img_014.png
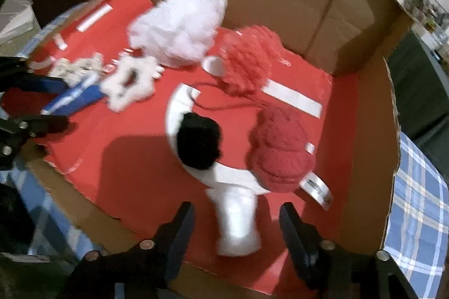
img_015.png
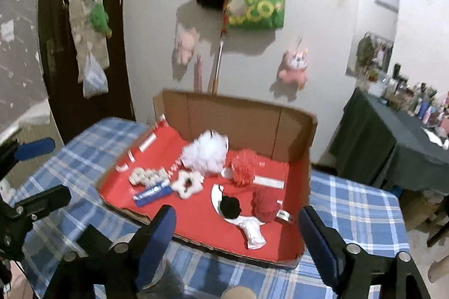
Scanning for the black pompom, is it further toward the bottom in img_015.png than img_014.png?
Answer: yes
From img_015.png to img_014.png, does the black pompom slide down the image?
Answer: no
